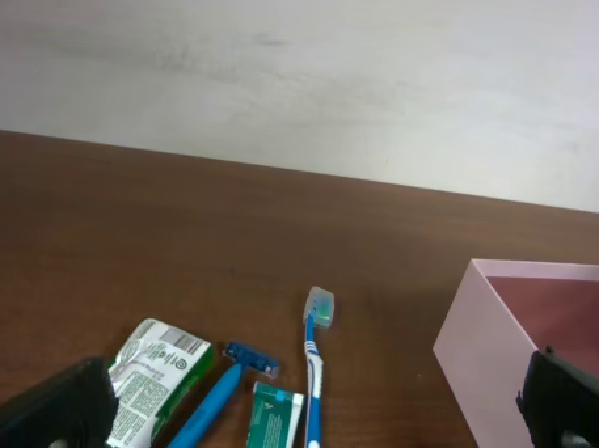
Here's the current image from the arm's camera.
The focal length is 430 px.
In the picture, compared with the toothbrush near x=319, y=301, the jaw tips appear lower.
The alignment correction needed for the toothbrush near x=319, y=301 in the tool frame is 0.3 cm left and 14.4 cm down.
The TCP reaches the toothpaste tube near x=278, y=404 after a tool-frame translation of 2.8 cm left, 14.9 cm down and 12.3 cm forward.
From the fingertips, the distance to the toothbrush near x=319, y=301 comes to 26.6 cm.
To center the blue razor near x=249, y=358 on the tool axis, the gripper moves 5.1 cm left and 14.3 cm down.
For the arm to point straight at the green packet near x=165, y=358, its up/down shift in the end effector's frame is 11.6 cm down.
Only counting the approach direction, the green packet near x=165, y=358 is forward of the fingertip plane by 12.7 cm.
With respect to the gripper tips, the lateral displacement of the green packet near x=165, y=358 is 9.6 cm left.
